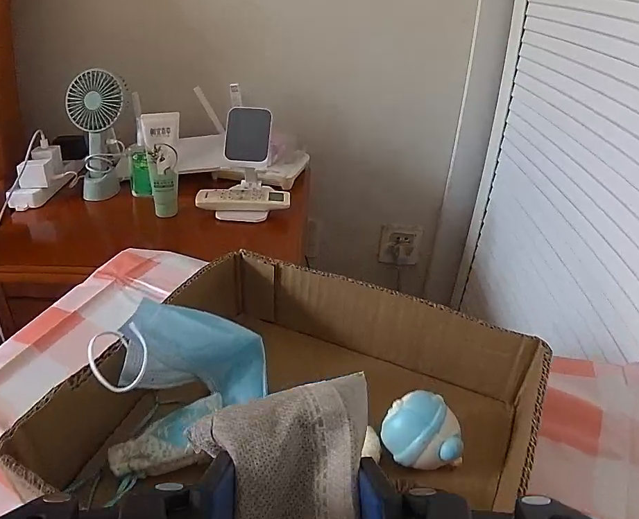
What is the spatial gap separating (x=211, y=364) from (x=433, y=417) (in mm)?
145

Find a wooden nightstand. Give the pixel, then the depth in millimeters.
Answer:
(149,233), 704 millimeters

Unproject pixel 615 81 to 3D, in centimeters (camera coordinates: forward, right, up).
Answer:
(51.4, 34.4, 22.4)

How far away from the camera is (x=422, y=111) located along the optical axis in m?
0.94

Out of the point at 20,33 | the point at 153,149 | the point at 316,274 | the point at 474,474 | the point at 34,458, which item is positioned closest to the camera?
the point at 34,458

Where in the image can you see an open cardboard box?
[524,420]

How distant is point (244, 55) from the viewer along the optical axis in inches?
35.25

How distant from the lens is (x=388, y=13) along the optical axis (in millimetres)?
855

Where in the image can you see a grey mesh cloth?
[295, 468]

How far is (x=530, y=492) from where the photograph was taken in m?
0.31

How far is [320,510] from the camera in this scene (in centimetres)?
12.1

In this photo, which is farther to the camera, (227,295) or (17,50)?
(17,50)

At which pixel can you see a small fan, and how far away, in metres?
(97, 101), 0.740 metres

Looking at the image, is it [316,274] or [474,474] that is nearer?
[474,474]

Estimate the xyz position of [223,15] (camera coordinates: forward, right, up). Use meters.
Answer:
(0.854, -0.165, 0.448)

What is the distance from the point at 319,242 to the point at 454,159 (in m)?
0.33

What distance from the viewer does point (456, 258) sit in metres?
1.07

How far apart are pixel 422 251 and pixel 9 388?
885 mm

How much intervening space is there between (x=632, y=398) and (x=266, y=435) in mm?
401

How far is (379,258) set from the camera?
110.7 cm

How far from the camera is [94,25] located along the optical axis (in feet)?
2.77
